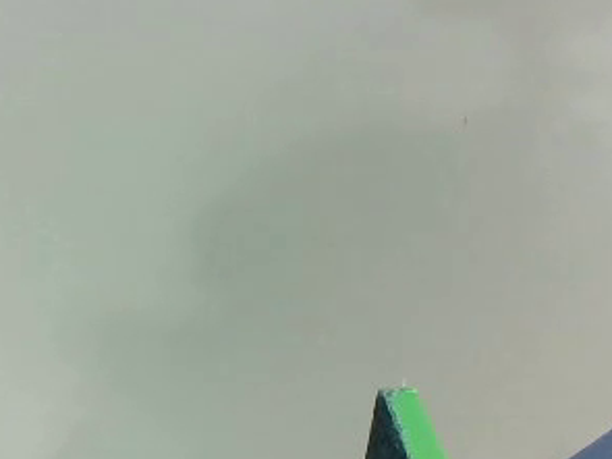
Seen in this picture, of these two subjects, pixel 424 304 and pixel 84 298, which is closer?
pixel 84 298

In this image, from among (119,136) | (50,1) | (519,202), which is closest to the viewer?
(50,1)

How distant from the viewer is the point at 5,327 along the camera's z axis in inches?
10.58

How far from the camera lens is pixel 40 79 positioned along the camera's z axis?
9.59 inches

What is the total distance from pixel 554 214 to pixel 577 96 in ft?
0.168

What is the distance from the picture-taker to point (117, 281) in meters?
0.274

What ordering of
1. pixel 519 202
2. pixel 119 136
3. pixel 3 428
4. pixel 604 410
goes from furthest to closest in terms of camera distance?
pixel 604 410
pixel 519 202
pixel 3 428
pixel 119 136

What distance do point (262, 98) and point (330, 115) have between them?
2.7cm

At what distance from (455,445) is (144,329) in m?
0.159

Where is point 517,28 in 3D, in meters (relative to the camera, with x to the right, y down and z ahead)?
(0.086, -0.078, 0.282)

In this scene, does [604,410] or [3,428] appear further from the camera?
[604,410]

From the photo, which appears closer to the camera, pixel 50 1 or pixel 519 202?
pixel 50 1

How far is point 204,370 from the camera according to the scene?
29.5cm

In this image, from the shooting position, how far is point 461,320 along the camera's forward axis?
319 mm

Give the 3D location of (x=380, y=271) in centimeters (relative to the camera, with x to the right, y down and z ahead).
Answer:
(3.0, 1.7, 30.1)

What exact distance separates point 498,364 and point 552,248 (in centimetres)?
5.8

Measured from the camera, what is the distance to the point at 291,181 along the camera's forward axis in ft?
0.915

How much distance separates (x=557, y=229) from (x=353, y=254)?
9.5 centimetres

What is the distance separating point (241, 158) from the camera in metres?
0.271

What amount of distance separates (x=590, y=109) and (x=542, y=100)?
0.084 ft

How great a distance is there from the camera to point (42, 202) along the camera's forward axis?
257 millimetres

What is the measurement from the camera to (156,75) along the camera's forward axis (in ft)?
0.832

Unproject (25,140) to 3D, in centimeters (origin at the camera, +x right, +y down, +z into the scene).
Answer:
(-9.8, -3.2, 24.9)
